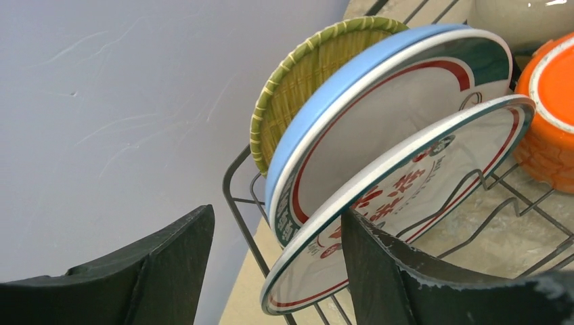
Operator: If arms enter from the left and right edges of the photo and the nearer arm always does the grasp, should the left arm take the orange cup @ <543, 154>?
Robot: no
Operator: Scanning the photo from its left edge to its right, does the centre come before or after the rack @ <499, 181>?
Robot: before
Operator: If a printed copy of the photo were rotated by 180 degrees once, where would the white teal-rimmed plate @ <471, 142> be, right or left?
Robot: left
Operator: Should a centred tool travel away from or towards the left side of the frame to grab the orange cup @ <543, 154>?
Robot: away from
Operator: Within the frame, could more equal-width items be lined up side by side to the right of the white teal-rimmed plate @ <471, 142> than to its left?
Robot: no
